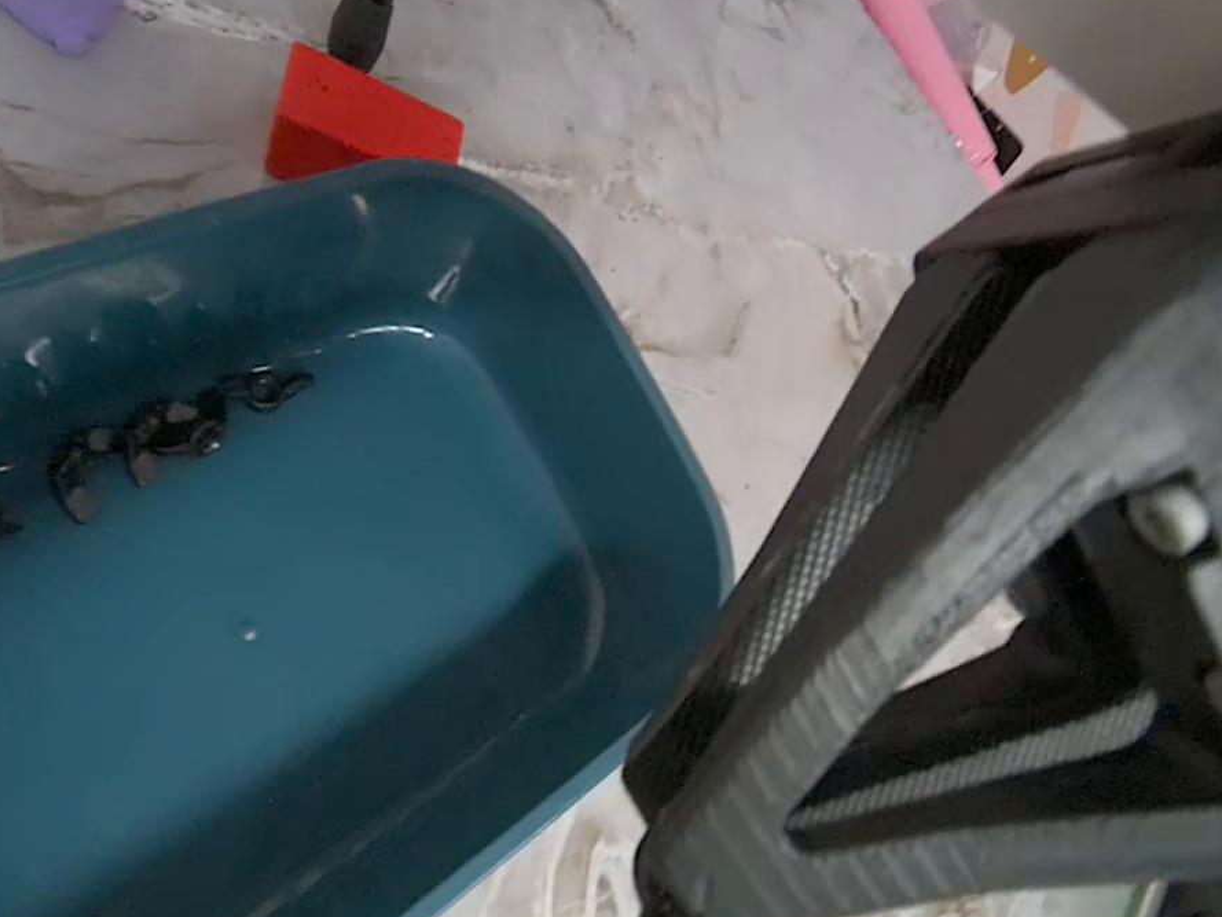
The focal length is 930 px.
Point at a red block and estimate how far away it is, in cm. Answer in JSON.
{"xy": [359, 118], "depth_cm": 29.2}
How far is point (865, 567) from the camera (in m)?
0.093
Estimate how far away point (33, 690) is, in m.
0.235
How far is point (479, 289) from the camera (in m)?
0.292
